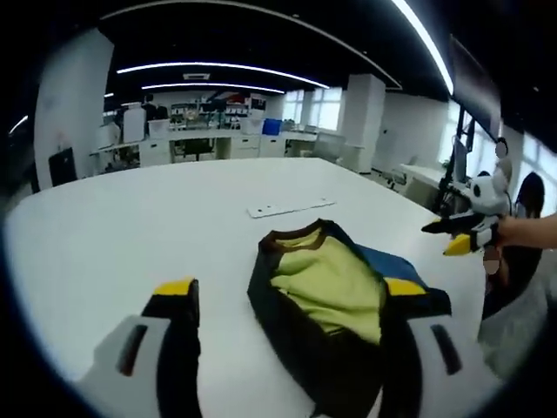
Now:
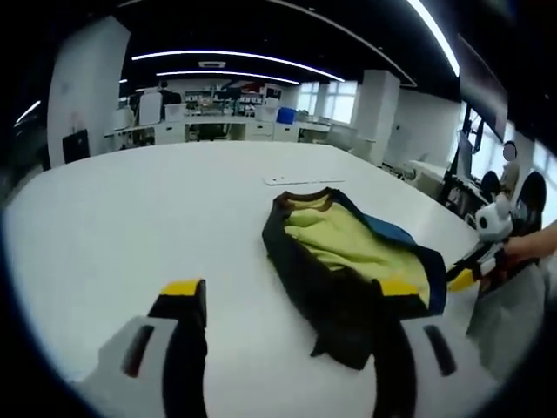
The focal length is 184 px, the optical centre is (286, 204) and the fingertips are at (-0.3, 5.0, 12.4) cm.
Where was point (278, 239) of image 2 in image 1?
[265, 298]
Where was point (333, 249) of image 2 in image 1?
[328, 301]
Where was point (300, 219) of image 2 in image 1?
[290, 266]
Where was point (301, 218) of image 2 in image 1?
[291, 263]
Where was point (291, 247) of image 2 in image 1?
[280, 306]
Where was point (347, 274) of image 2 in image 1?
[346, 338]
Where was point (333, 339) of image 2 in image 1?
[330, 403]
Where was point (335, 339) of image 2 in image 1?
[332, 403]
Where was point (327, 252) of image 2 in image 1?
[321, 306]
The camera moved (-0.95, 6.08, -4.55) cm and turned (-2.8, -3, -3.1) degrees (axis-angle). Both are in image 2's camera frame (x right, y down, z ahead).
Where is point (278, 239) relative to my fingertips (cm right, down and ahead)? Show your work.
In image 1: (265, 298)
Lens distortion: too large to triangulate
Depth ≈ 26.6 cm
Right of the camera = (x − centre x) × depth / focal length = (278 − 286) × 26.6 / 184 = -1.2 cm
Down from the camera = (y − centre y) × depth / focal length = (239 − 204) × 26.6 / 184 = 5.1 cm
From the fingertips = (right, down, depth) − fingertips = (-1.2, 5.1, 26.6) − (-0.3, 5.0, 12.4) = (-0.9, 0.1, 14.2) cm
Would closing now pinch that exact spot? no
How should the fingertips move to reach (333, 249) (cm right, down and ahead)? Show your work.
In image 1: (328, 301)
Lens distortion: too large to triangulate
Depth ≈ 28.3 cm
Right of the camera ≈ 7.6 cm
Down from the camera ≈ 7.2 cm
From the fingertips = (right, down, depth) − fingertips = (7.6, 7.2, 28.3) − (-0.3, 5.0, 12.4) = (7.9, 2.2, 15.9) cm
Would closing now pinch that exact spot? no
